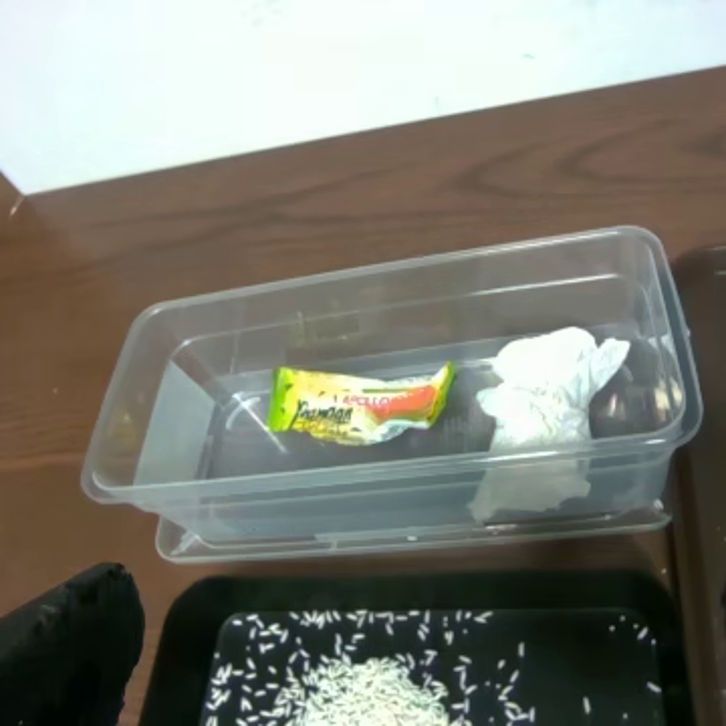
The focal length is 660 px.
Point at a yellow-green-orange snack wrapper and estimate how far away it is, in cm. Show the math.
Position in the image: (349, 410)
Opposite edges: (360, 378), (362, 444)
Size in the image = sqrt((362 - 360)**2 + (444 - 378)**2) = 66 px
True size ~ 4.5 cm
Distance from the camera = focal length * true size / size in the image = 660 * 4.5 / 66 = 45.0 cm
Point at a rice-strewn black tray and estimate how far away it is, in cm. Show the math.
Position in the image: (606, 658)
Opposite edges: (160, 648), (680, 648)
Size in the image = 680 - 160 = 520 px
True size ~ 27.8 cm
Distance from the camera = focal length * true size / size in the image = 660 * 27.8 / 520 = 35.3 cm
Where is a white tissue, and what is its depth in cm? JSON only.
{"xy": [555, 366], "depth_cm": 39.5}
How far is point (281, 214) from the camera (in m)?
0.60
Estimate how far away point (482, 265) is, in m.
0.38
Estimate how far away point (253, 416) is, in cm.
45.9
